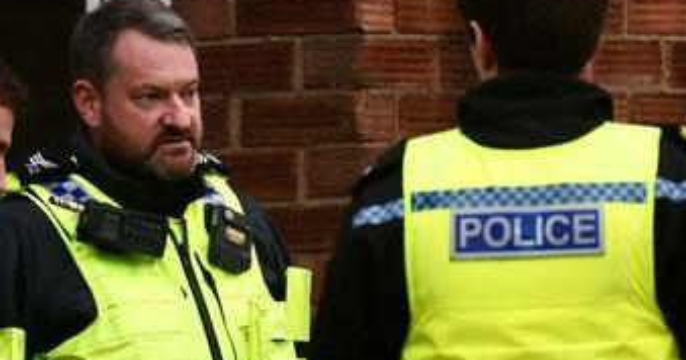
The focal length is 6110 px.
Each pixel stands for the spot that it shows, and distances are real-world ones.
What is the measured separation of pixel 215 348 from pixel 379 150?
3.05 meters

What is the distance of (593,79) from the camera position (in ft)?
44.4

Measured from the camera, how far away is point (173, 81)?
1066cm

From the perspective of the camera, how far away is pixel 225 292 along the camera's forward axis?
34.1ft

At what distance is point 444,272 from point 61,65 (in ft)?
20.0

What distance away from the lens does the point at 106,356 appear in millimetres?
10037

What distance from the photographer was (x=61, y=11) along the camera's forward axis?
46.7 ft

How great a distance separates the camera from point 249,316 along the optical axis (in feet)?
34.1

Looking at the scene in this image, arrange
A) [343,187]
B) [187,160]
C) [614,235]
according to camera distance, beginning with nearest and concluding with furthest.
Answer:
[614,235]
[187,160]
[343,187]

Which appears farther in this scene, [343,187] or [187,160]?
[343,187]

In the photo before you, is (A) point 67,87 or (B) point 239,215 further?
(A) point 67,87

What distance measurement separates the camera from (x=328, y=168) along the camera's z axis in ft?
43.4

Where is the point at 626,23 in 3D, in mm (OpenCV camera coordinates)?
(637, -353, 13728)

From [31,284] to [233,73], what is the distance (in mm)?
3331

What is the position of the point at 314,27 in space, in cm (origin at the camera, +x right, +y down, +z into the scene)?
(-6, -33, 1327)

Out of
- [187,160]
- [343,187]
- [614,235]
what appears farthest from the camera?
[343,187]

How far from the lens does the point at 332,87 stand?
13.2m

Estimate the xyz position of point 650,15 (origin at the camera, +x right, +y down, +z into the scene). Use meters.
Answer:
(0.69, -0.37, 13.78)

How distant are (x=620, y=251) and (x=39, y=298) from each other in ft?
6.76

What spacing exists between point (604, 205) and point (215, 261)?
90.0 inches

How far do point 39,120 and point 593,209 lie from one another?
20.4 ft

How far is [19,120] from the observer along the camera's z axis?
14.4 metres
